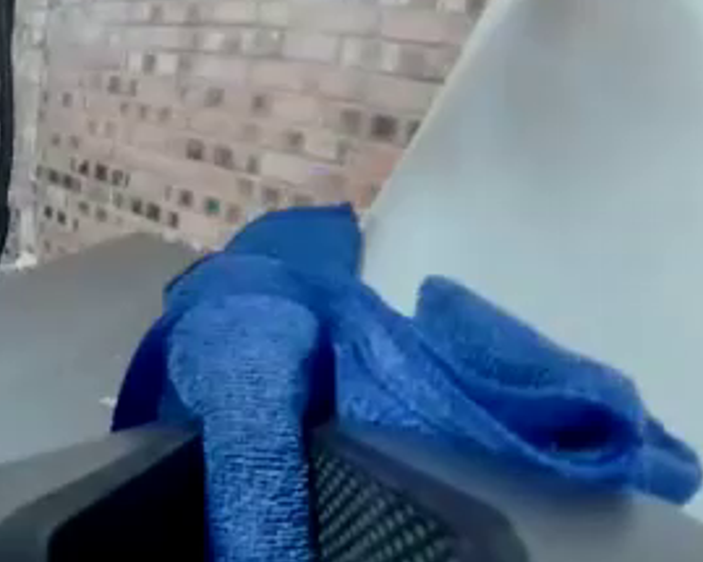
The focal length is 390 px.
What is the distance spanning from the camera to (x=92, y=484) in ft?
0.20

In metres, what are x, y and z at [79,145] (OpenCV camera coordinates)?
(-0.753, -0.375, 0.882)

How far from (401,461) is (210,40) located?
88.2 centimetres

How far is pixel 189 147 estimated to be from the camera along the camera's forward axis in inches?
31.50

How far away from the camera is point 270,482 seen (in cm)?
9.6

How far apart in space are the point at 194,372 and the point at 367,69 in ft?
2.29

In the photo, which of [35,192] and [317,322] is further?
[35,192]

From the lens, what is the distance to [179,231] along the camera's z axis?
0.88m

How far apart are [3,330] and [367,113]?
66.7cm

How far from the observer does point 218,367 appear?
99 millimetres

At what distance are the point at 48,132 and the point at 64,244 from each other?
367 millimetres

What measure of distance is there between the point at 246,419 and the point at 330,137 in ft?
2.27

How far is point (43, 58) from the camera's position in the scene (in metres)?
0.82

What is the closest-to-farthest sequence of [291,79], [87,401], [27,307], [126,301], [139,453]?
1. [139,453]
2. [87,401]
3. [27,307]
4. [126,301]
5. [291,79]

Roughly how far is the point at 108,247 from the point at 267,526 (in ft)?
2.24

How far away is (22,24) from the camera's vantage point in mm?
803

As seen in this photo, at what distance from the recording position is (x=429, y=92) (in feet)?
2.13

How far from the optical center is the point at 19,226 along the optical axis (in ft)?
3.51

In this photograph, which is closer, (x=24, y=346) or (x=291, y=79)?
(x=24, y=346)

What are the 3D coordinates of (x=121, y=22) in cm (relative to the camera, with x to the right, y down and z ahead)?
(-54.8, -64.7, 73.2)

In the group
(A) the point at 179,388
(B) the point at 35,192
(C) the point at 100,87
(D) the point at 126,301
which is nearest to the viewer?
(A) the point at 179,388

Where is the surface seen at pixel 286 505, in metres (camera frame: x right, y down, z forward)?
(-0.014, 0.059, 0.097)
